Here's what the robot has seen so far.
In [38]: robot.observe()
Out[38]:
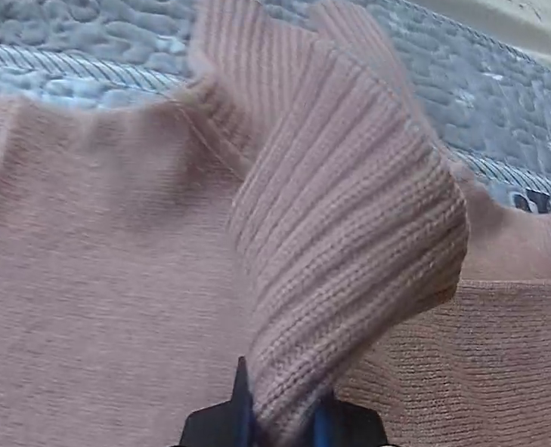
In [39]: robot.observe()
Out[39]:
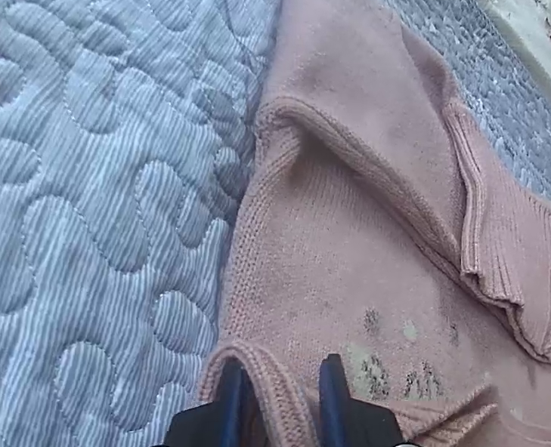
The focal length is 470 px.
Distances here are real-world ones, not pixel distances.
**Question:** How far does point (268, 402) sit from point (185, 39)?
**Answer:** Approx. 5.7 inches

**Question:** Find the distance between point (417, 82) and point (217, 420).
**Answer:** Approx. 10.6 inches

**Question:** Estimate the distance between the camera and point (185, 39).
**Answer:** Approx. 7.1 inches

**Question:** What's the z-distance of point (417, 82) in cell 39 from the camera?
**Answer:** Approx. 11.7 inches

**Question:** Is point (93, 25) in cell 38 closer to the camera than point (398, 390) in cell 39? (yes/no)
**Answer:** No

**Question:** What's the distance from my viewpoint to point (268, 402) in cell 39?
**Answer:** Approx. 4.6 inches

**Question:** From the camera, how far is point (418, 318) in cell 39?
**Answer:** Approx. 9.0 inches

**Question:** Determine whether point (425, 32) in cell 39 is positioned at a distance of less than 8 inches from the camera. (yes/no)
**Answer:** No

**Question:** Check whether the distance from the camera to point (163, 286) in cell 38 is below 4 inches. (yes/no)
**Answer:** No

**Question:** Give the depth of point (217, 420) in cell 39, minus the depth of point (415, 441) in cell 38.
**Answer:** -2.2 inches

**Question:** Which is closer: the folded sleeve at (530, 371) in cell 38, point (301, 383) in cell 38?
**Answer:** Point (301, 383) in cell 38

